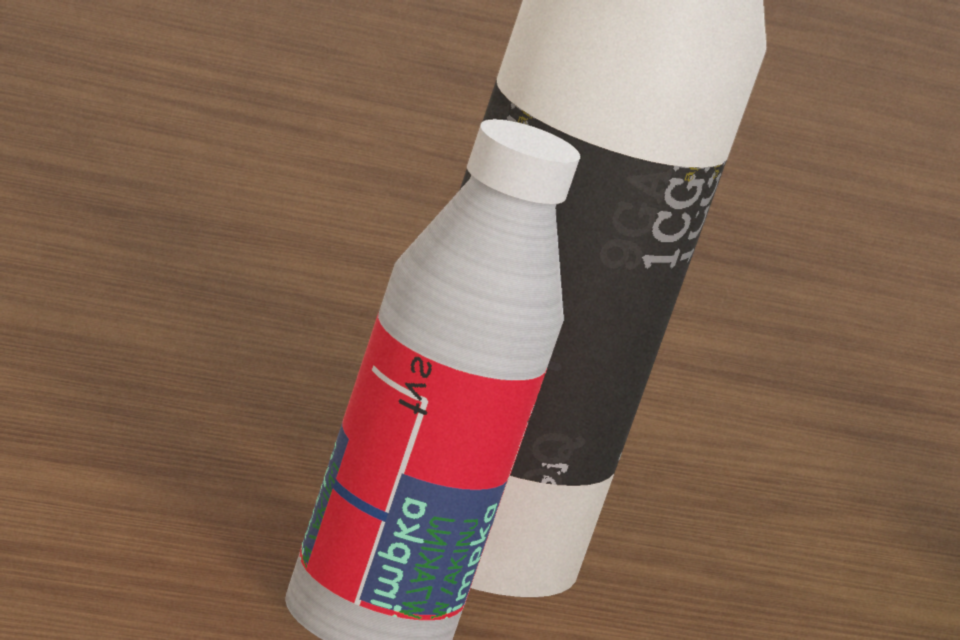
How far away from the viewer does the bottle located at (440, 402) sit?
About 102.6 cm
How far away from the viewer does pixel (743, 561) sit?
About 121.9 cm
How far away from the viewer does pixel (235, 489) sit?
About 113.9 cm
